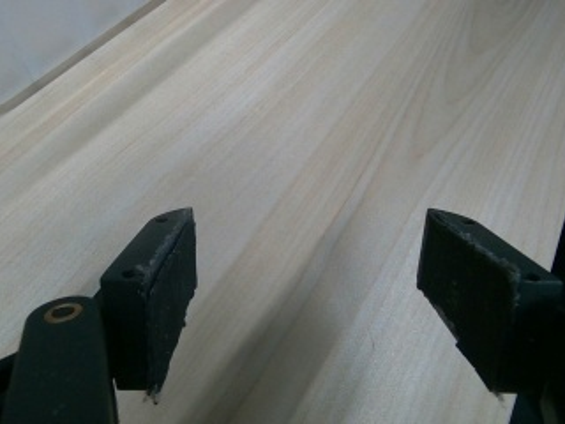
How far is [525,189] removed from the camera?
0.567ft

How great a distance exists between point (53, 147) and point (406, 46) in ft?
0.56

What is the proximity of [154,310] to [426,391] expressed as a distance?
10.3 centimetres

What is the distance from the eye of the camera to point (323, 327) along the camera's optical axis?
0.431 feet

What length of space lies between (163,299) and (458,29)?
21.5cm

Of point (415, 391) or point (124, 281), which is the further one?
point (415, 391)

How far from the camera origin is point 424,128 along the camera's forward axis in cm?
17.6

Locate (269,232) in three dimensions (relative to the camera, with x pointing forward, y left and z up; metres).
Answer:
(0.141, 0.005, -0.007)

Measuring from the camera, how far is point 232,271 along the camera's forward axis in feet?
0.43

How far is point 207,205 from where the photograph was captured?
0.461ft

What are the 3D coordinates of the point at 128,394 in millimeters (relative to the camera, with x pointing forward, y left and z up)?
(103, 42, -50)

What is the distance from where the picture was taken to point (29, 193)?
129 millimetres

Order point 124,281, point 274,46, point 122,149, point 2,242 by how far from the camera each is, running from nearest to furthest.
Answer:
1. point 124,281
2. point 2,242
3. point 122,149
4. point 274,46

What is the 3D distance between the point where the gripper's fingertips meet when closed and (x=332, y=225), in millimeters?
36

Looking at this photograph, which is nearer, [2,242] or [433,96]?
[2,242]

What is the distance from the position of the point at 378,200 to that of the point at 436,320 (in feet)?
0.16

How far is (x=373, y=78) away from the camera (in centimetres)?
18.2

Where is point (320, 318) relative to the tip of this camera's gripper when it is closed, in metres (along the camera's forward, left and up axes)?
(0.018, -0.006, -0.029)

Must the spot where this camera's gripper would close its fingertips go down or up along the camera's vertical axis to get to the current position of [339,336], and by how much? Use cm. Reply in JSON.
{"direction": "down", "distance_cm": 3.5}

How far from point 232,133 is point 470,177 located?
0.346 ft

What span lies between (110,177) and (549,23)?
0.847 feet

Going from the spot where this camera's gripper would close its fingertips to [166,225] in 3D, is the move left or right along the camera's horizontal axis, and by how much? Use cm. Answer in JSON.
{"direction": "left", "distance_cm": 3.4}

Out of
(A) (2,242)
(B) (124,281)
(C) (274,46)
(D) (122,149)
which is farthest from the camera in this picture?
(C) (274,46)

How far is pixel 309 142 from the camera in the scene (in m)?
0.16

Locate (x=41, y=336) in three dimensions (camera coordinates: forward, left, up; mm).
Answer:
(57, 37, -19)

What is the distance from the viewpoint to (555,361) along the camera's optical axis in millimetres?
66

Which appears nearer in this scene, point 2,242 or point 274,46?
point 2,242
